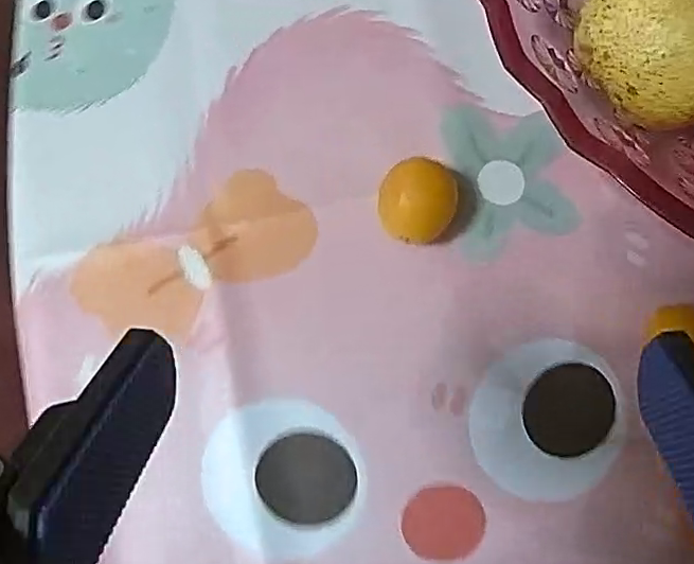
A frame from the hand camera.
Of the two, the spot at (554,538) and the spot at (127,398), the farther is the spot at (554,538).
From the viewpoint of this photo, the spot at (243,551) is 26 cm away.
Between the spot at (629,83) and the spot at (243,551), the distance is 25 cm.
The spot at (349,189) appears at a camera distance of 28 cm.
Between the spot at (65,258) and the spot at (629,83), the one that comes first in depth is the spot at (629,83).
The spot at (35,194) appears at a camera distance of 29 cm.
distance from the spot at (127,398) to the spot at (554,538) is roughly 21 cm
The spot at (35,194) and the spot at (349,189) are 15 cm apart.
